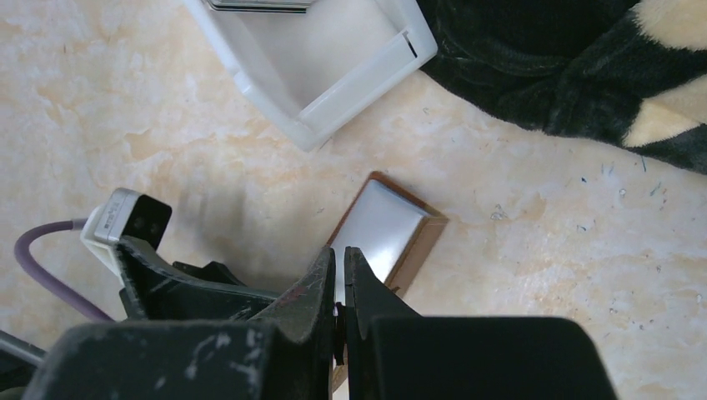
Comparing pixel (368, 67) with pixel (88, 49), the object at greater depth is pixel (88, 49).
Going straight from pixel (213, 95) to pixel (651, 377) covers 16 inches.
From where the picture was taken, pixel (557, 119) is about 8 inches away.
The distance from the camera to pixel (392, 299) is 3 inches.
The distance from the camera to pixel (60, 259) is 15 inches.
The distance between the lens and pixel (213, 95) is 13 inches.
